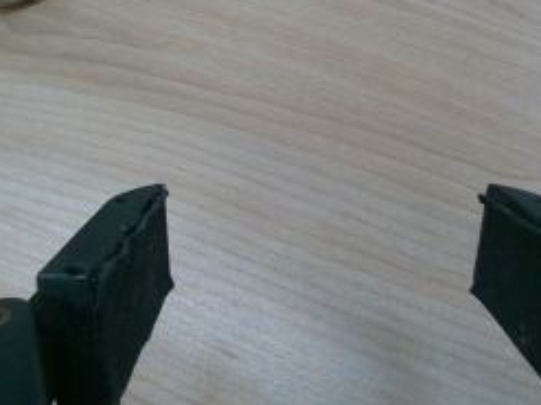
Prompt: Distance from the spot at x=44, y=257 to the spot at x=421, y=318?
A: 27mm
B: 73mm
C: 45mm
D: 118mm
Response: D

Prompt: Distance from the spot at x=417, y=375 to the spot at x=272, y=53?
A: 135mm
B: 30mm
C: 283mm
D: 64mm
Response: A

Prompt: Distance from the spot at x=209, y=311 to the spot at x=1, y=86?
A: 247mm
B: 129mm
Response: B

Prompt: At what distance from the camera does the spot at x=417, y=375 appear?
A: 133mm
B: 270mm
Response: A

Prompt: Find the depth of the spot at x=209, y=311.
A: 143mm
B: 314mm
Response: A

